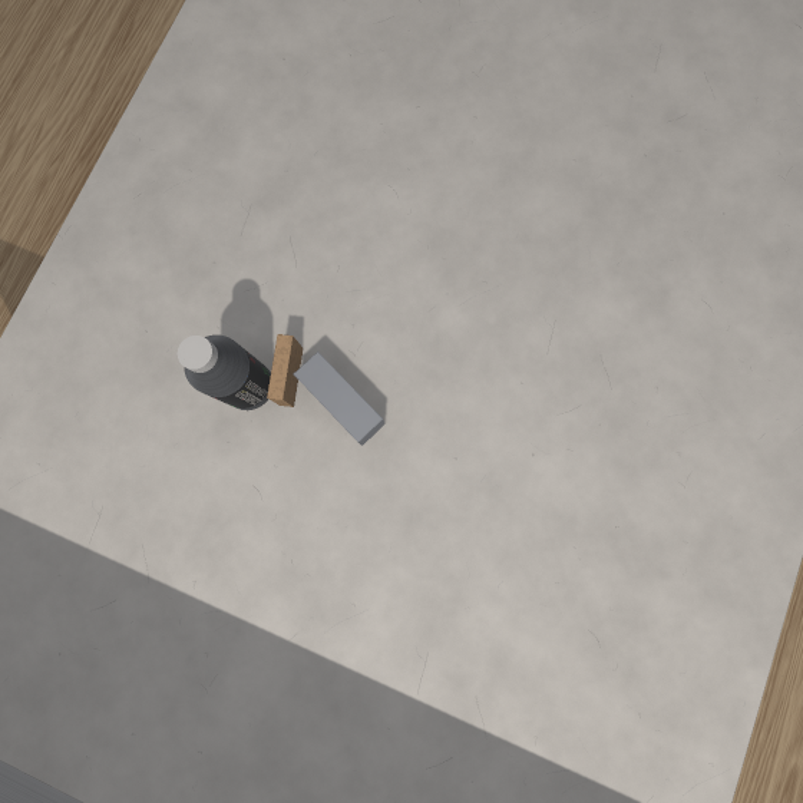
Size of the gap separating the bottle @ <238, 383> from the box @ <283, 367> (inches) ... 0.4
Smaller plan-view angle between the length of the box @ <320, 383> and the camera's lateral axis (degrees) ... 46
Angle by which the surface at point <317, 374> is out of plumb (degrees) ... 90
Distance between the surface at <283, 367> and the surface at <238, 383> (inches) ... 2.3
